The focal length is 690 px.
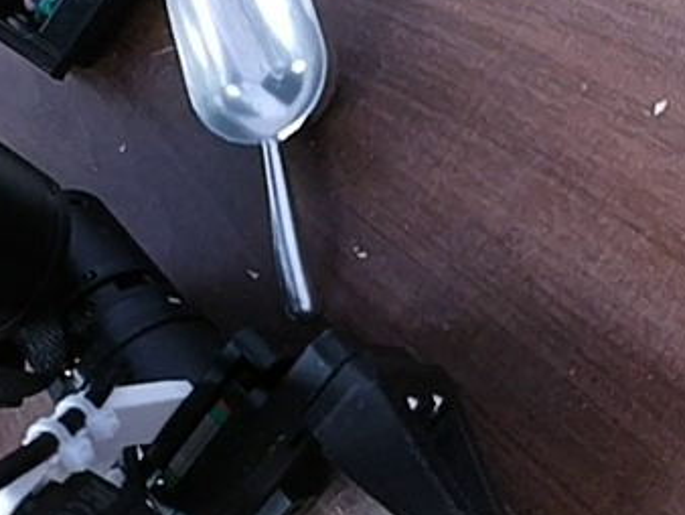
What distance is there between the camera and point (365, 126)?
10.17 inches

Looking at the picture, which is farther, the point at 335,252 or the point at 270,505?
the point at 335,252

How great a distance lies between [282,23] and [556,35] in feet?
0.331

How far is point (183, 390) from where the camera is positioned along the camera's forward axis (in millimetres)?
175

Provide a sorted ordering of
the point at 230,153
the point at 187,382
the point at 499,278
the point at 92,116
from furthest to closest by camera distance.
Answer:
the point at 92,116
the point at 230,153
the point at 499,278
the point at 187,382

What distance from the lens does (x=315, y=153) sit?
0.877 feet

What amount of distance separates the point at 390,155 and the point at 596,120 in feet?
0.248

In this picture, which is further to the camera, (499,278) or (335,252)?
(335,252)

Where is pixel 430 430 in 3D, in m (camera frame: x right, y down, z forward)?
(0.024, 0.048, 0.185)

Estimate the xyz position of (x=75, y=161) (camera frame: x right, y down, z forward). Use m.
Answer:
(-0.146, -0.054, 0.357)

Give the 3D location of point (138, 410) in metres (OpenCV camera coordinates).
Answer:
(-0.050, 0.037, 0.161)

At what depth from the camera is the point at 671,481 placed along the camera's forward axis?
0.549 feet

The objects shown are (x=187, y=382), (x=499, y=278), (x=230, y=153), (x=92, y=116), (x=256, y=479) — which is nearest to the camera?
(x=256, y=479)

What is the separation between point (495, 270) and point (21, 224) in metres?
0.142

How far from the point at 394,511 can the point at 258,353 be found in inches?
1.94

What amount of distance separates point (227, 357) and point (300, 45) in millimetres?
132

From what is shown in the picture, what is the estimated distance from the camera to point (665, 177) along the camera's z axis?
0.635 ft

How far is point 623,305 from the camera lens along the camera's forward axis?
19.0 cm

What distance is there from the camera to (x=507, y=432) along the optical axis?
0.196 metres

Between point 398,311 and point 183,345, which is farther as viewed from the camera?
point 398,311

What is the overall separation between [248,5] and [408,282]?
125 millimetres

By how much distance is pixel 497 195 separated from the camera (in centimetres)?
22.1

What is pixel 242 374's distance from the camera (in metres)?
0.165
